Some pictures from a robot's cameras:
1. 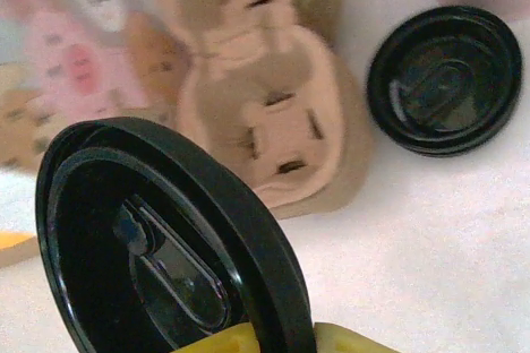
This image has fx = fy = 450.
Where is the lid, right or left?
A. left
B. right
B.

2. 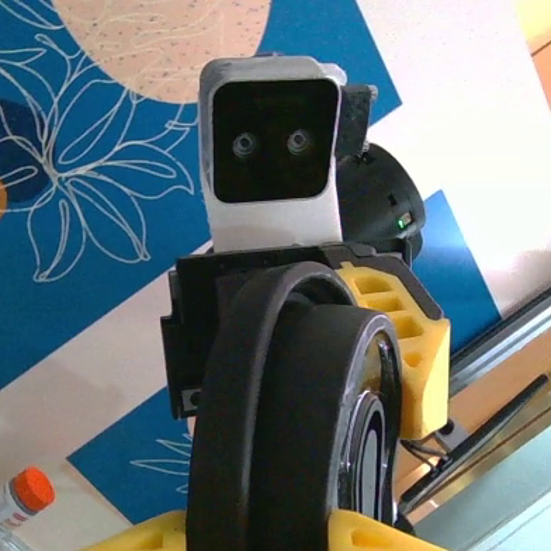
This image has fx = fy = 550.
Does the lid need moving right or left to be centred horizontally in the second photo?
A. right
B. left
A.

